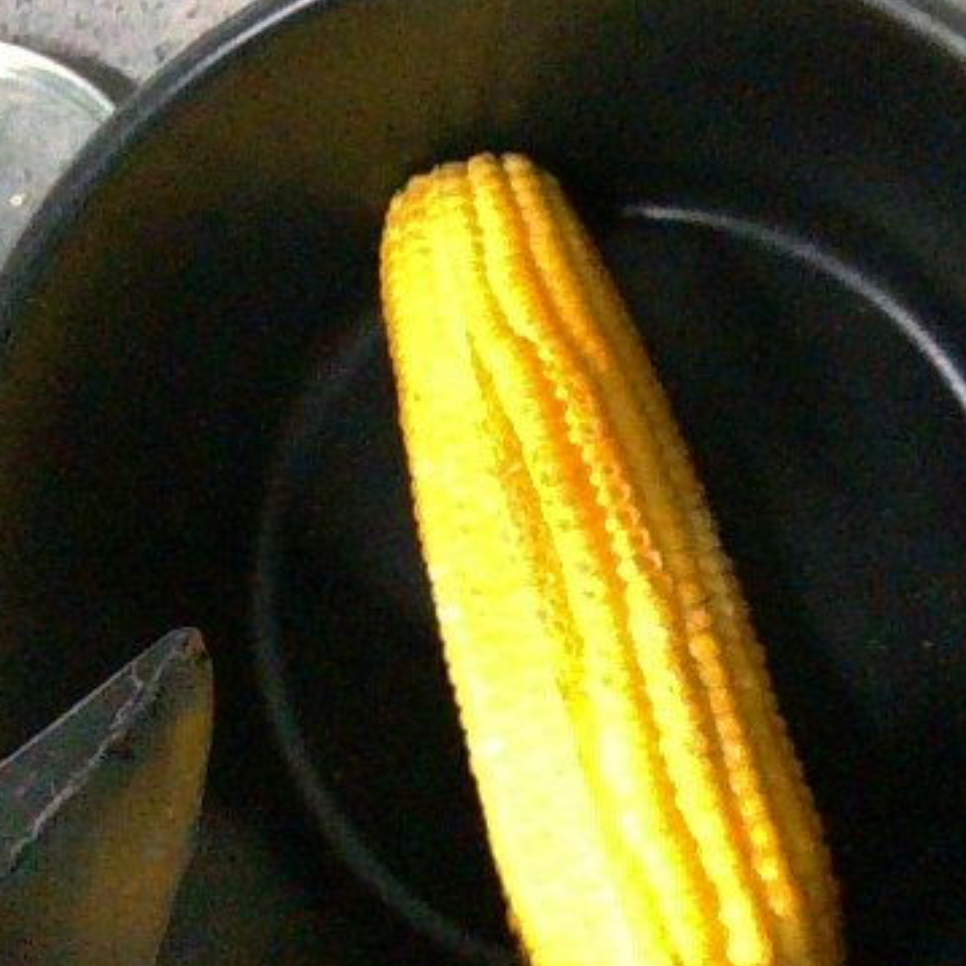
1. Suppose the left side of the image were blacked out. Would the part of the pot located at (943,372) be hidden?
no
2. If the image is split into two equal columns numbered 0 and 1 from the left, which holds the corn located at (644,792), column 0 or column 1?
column 1
